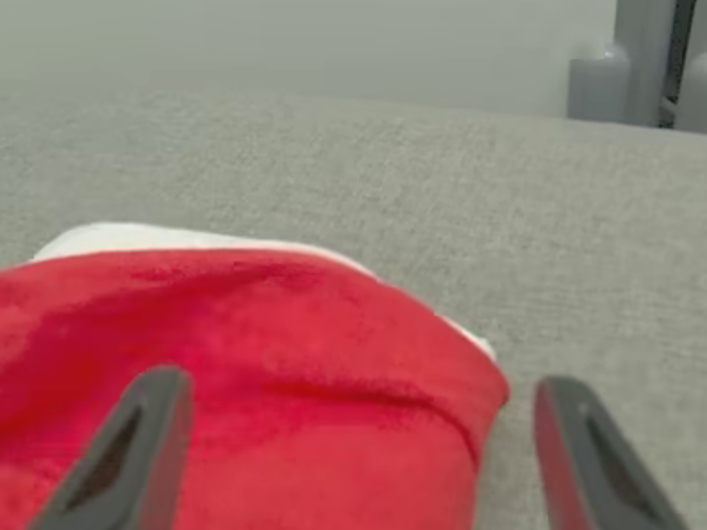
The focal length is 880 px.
distance from the surface at 309,241 to the surface at 133,334 is roughly 10 cm
A string stretched from the surface at 149,216 to the surface at 70,341 would measure 12 cm.
The segment joining the surface at 634,320 and the surface at 370,175 has a length of 10 cm.
The surface at 70,341 appears at a camera distance of 16 cm.
Between the surface at 634,320 and the surface at 309,241, the one more in the foreground is the surface at 634,320.
The distance between the lens and the surface at 370,175 is 29 cm.
